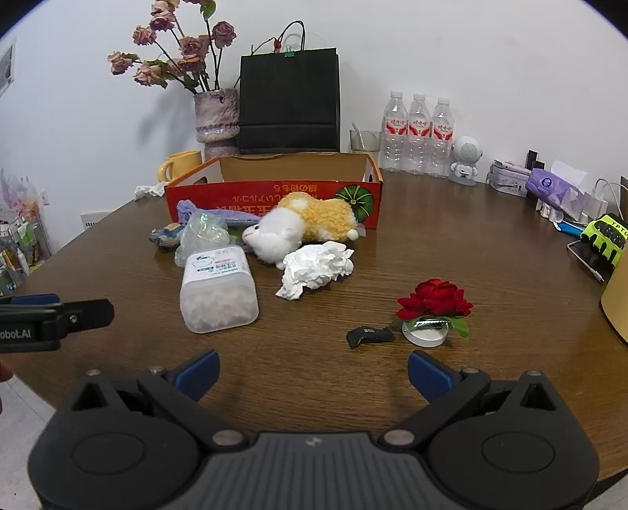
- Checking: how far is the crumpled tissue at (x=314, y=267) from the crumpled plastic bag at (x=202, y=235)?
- Approx. 121 mm.
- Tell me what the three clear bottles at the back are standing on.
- The three clear bottles are standing on the brown table.
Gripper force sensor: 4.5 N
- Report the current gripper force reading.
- The gripper force reading is 4.5 N.
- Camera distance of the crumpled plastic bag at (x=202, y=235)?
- Approx. 286 mm.
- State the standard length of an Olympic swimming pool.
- 50 metres
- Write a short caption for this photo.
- Gripper facing a cluttered wooden table
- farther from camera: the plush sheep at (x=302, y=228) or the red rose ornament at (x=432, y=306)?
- The plush sheep.
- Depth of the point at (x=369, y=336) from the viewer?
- Approx. 231 mm.
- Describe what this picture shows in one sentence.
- A robot gripper faces a brown wooden table holding a plush toy, a plastic container, crumpled tissue, a red rose ornament, an open red box and other items against a white wall.
